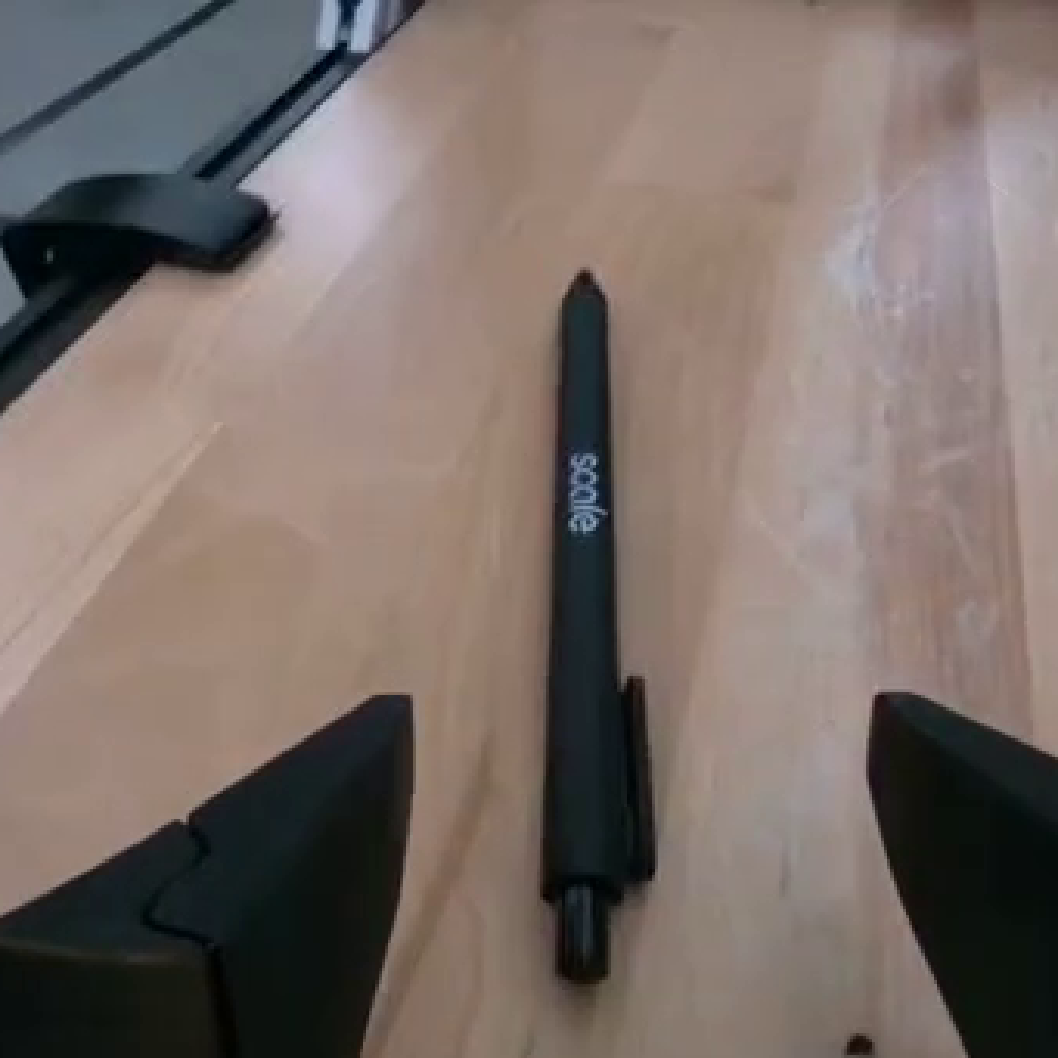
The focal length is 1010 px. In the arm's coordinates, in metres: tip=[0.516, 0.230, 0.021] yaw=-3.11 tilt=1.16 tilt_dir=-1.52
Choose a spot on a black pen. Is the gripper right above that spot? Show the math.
Black pen: pixel (594, 733)
Spot straight below the gripper: (635, 823)
Error right in the picture ≈ -0.005 m
Error up in the picture ≈ 0.012 m
Picture right, in the arm's axes = (cos(yaw), sin(yaw)) = (cos(-3.11), sin(-3.11)) = (-1.000, -0.032)
Picture up, in the arm's axes = (-sin(yaw), cos(yaw)) = (0.032, -1.000)
Move = error right * picture right + error up * picture up = -0.005 * (-1.000, -0.032) + 0.012 * (0.032, -1.000) = (0.005, -0.012) m
Goal = tip + move = (0.516, 0.230) + (0.005, -0.012) = (0.521, 0.218) m
Distance to move = sqrt(0.005^2 + (-0.012)^2) = 0.013 m
Lined up (within 0.02 m)? 0.013 < 0.02, so yes
